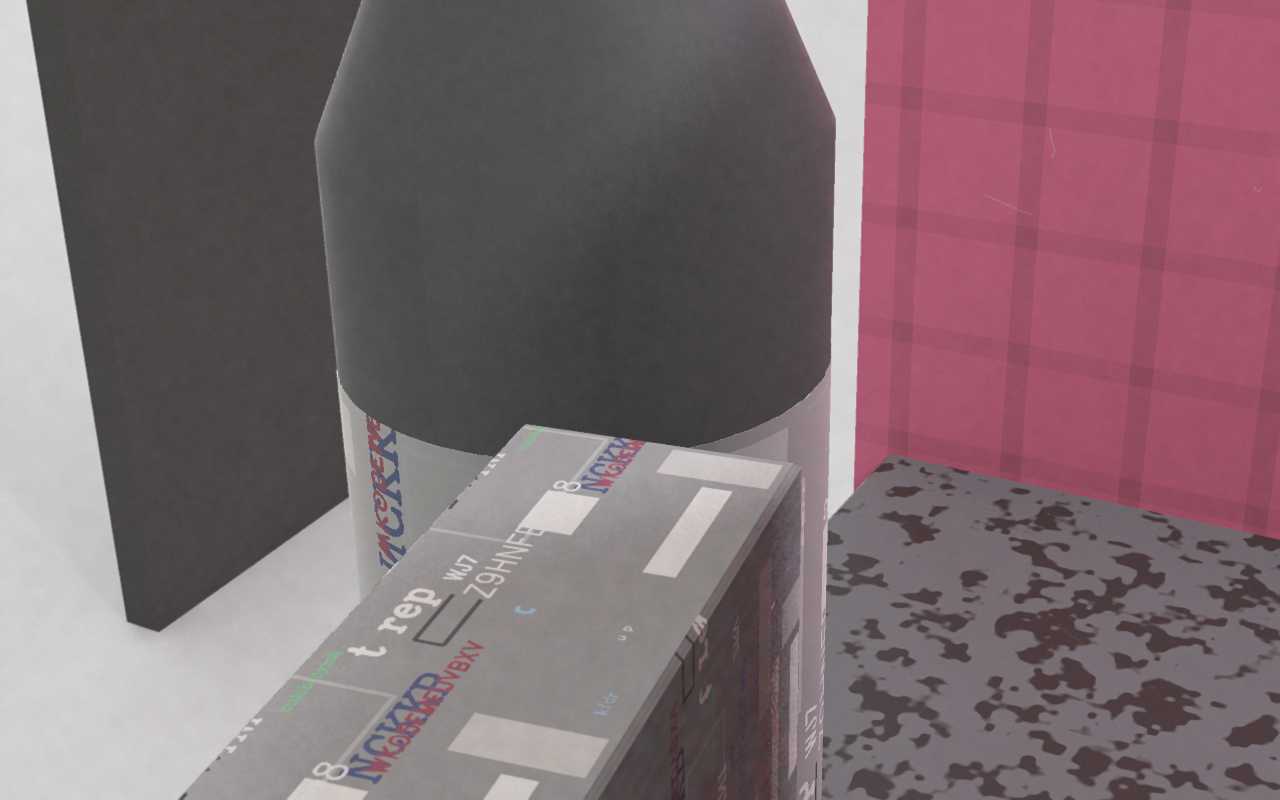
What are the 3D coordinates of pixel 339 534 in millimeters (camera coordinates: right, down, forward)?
(-346, 155, 2216)

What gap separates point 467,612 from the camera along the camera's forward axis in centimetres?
19.1

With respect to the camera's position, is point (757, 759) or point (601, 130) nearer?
point (757, 759)

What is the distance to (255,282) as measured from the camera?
2058 mm

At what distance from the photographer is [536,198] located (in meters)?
0.25

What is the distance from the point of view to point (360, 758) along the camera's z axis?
0.17m

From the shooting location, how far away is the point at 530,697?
0.582 feet

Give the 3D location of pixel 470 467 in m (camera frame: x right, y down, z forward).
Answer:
(-0.024, 0.009, 0.267)

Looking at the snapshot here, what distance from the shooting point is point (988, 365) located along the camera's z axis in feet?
1.83

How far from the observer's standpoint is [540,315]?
10.00 inches

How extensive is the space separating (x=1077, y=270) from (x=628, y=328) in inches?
12.02

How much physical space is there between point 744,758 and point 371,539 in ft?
0.31

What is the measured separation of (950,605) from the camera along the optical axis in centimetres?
50.9

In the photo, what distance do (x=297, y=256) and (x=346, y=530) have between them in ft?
1.08

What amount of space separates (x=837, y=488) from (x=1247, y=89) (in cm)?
180.9

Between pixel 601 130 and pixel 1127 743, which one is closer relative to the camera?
pixel 601 130

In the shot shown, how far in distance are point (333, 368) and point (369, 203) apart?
197.9 cm

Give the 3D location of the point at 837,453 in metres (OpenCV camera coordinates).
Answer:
(0.243, 0.066, 2.371)

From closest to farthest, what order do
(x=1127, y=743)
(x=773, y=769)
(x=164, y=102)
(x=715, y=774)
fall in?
(x=715, y=774) < (x=773, y=769) < (x=1127, y=743) < (x=164, y=102)

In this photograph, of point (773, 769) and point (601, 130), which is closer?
point (773, 769)

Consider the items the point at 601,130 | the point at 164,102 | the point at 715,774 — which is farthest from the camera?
the point at 164,102

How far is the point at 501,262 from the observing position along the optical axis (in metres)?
0.25
